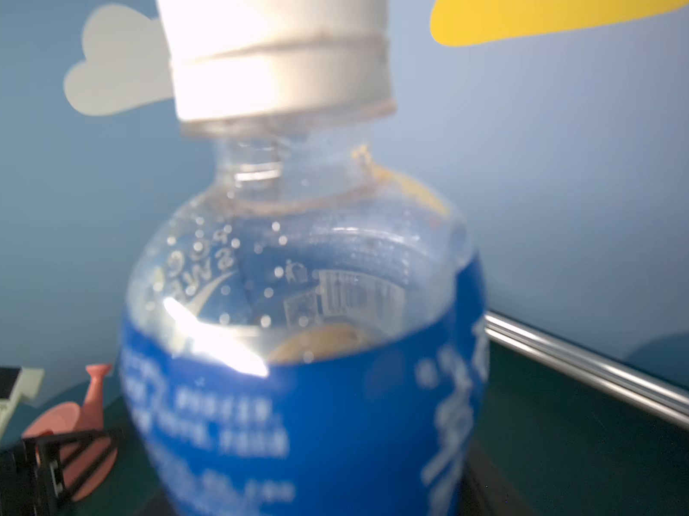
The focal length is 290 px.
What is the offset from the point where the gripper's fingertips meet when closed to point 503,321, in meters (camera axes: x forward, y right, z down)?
(0.450, 0.280, 0.057)

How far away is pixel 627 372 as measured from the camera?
0.44 metres

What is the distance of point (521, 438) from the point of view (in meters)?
0.47

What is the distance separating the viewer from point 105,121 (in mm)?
485

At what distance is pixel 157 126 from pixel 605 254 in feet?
2.53

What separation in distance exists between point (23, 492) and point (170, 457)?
0.39m

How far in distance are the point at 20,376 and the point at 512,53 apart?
67.3 centimetres

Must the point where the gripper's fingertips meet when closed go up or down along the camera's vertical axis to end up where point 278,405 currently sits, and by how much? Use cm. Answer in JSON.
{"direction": "up", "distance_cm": 2.4}

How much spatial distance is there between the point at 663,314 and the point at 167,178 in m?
0.83

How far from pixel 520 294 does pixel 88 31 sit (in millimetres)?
837

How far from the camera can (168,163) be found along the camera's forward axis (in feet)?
1.92

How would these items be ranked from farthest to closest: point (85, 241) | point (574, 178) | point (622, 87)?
point (85, 241) > point (574, 178) > point (622, 87)

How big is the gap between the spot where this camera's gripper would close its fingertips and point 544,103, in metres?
0.42

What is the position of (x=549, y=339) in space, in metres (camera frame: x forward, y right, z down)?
(0.506, 0.325, 0.122)

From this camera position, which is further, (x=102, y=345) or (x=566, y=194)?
(x=102, y=345)

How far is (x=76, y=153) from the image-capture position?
0.47 m

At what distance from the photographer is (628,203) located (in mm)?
360

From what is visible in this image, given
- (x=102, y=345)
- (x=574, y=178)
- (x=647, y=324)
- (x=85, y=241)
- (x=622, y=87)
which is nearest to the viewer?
(x=622, y=87)

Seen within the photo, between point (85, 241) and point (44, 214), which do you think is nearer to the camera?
point (44, 214)

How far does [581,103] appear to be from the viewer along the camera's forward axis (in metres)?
0.34

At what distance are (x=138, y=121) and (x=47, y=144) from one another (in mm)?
148

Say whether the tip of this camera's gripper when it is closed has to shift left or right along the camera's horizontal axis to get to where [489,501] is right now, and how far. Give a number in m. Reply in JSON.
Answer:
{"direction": "right", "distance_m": 0.031}

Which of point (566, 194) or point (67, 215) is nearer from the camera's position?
point (566, 194)

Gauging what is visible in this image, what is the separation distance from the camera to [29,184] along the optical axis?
43.7cm

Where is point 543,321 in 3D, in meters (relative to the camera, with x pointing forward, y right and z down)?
(0.516, 0.324, 0.096)

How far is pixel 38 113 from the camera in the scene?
0.42m

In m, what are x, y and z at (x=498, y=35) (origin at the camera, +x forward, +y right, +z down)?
(0.351, 0.181, -0.247)
